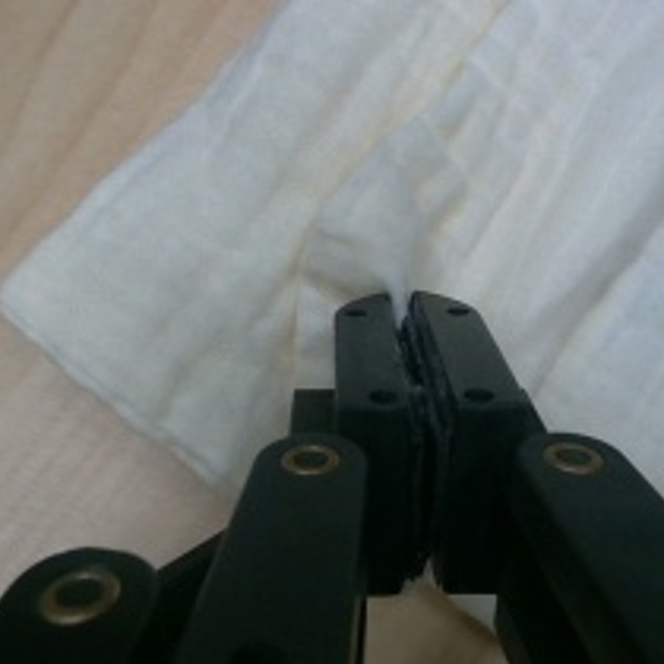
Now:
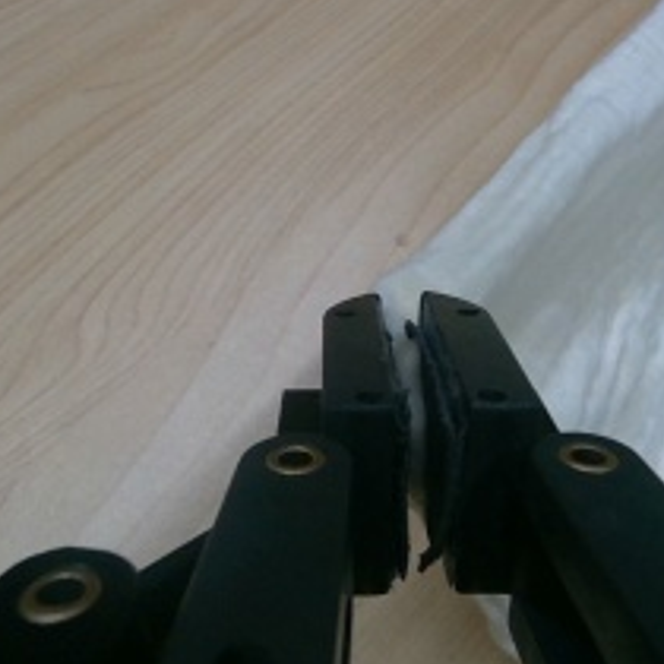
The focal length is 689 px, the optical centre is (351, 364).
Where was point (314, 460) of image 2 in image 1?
on the gripper
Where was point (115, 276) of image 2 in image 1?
out of view
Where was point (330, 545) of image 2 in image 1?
on the gripper
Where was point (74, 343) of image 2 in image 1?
out of view
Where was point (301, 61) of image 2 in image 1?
out of view
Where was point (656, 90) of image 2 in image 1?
out of view
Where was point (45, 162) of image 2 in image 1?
out of view
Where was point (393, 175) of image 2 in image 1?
out of view
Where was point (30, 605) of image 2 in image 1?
on the gripper
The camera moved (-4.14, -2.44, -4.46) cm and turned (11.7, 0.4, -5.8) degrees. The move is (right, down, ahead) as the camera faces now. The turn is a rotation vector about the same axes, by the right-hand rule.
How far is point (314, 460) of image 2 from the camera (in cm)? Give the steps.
Match in image 1: it moves with the camera, so can't triangulate
Depth ~ 7.7 cm
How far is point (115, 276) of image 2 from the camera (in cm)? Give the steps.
Match in image 1: out of view, so can't triangulate
Depth ~ 19.8 cm
